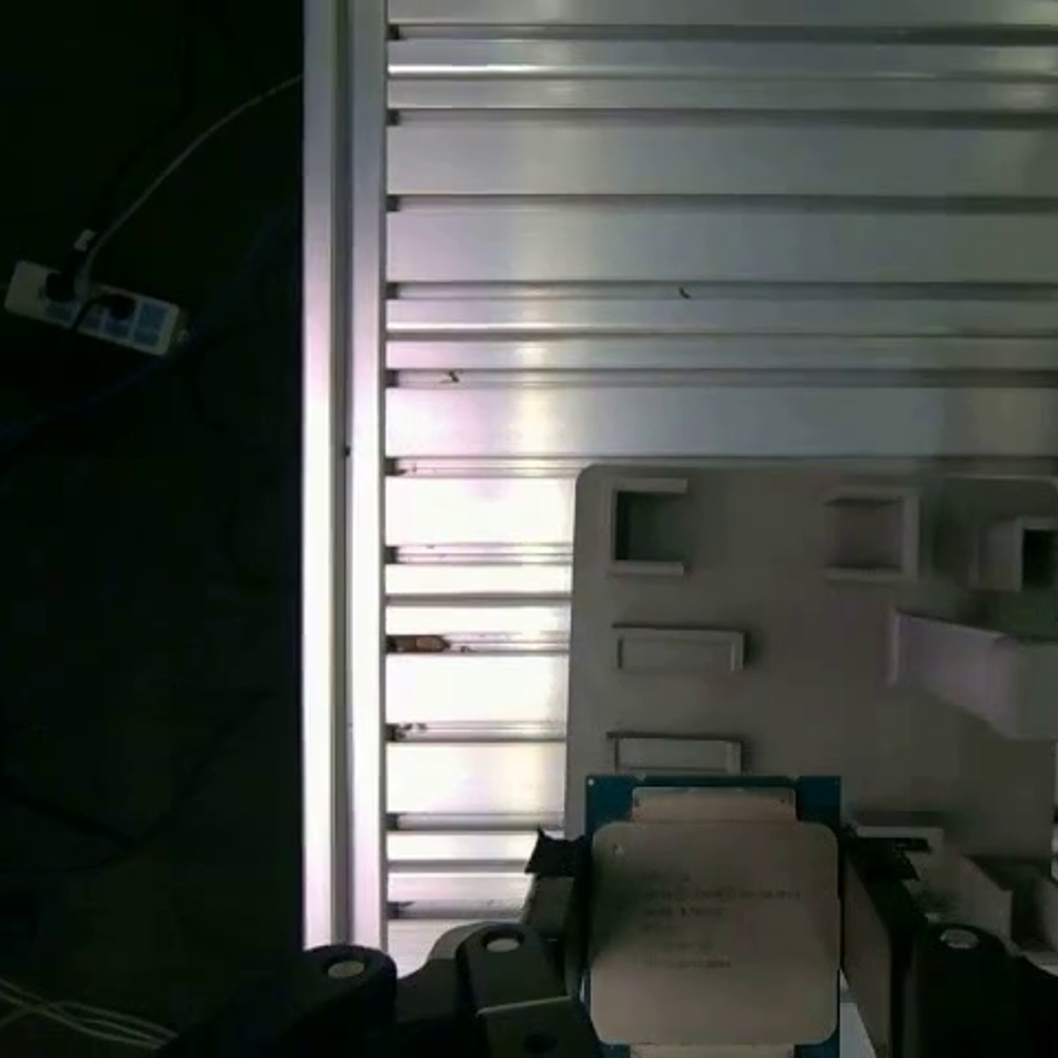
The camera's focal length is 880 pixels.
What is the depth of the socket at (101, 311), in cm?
119.1
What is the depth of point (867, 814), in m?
0.384
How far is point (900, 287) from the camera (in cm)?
39.6
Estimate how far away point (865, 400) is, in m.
0.394
